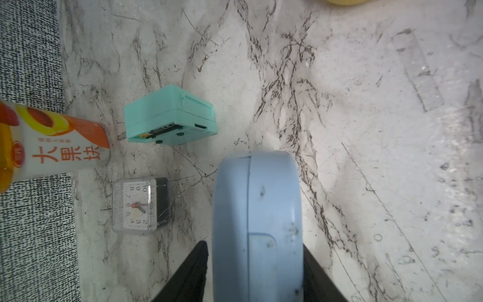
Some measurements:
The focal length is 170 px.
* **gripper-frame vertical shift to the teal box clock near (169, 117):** 5.5 cm up.
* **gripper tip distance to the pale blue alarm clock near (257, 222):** 4.0 cm.
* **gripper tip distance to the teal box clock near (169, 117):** 9.7 cm.
